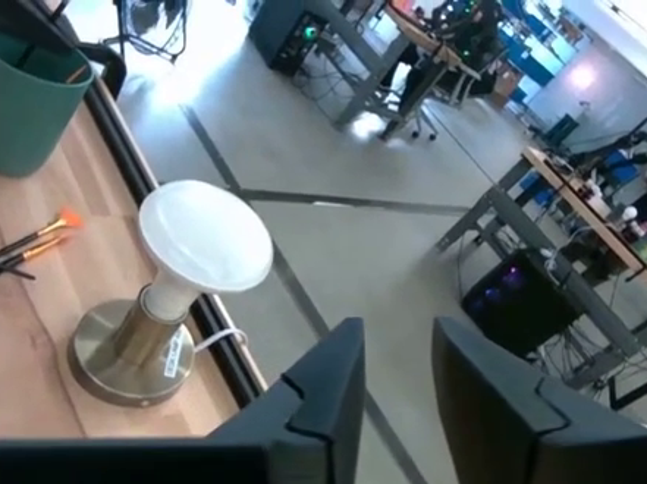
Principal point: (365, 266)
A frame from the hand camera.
Quick one: the green cup relative to the gripper fingertips, in millimeters, axes x right, y down, z forward? Answer: (-293, -152, 285)
